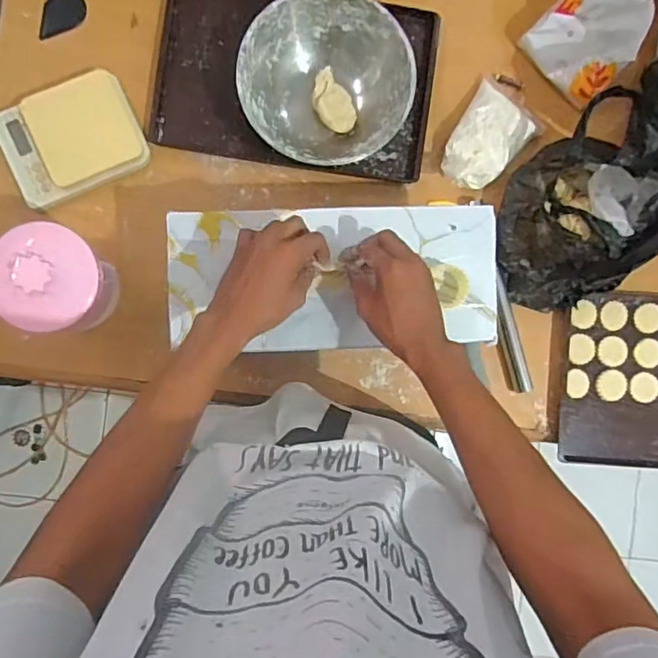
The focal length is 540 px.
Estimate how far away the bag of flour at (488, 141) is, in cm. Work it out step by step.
Edges: (513, 100), (450, 180)
Physical size ≈ 14.2 cm
Size in the image = √((513 - 450)² + (180 - 100)²) = 102 px
Depth = focal length × physical size / size in the image = 540 × 14.2 / 102 = 75.2 cm
